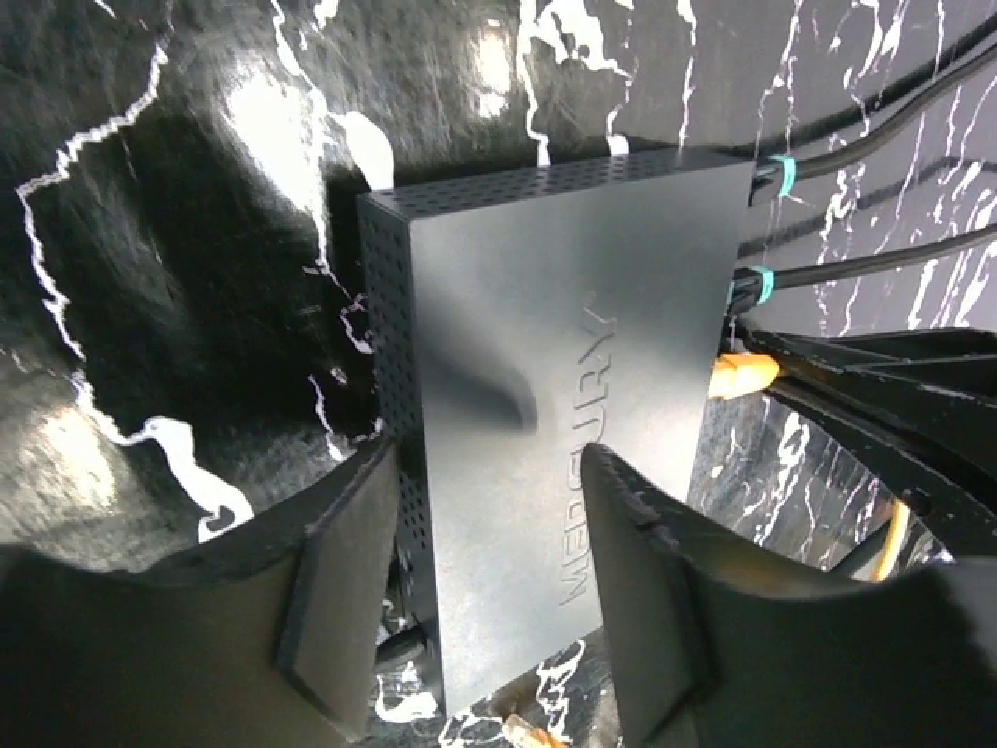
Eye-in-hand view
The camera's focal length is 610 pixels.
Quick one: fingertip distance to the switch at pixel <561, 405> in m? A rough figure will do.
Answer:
approximately 0.02 m
